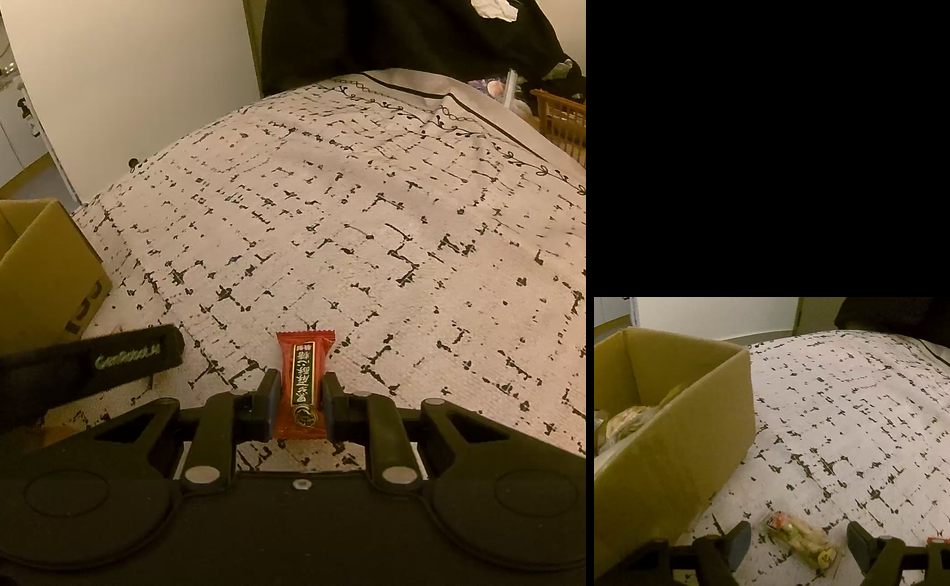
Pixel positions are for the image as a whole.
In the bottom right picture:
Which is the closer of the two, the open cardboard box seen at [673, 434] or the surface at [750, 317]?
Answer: the open cardboard box seen at [673, 434]
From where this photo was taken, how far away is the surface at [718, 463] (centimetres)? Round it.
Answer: about 15cm
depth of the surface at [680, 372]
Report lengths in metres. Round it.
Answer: about 0.17m
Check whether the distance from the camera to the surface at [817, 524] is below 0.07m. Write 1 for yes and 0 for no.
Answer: 0
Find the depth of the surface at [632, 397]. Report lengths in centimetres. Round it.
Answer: about 21cm
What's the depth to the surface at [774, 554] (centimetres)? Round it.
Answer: about 15cm
